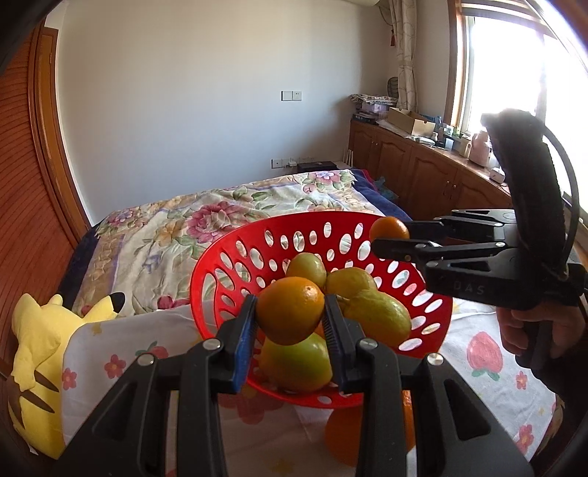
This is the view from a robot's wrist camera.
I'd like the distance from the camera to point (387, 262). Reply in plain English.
Measured from the camera, point (387, 262) is 10.4 inches away.

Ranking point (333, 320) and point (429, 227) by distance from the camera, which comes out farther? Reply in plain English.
Of the two, point (333, 320) and point (429, 227), the farther is point (429, 227).

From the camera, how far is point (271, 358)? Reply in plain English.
From the lens, point (271, 358) is about 5.3 inches away.

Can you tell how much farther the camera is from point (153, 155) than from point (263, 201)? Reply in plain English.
Subtracting the depth of point (263, 201) from that of point (153, 155) gives 16.6 inches.

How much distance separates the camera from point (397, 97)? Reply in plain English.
Relative to the camera, point (397, 97) sits at a depth of 61.8 inches.

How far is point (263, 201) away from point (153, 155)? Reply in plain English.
Measured in 3D, the distance from point (263, 201) to point (153, 155) is 45.9 inches.

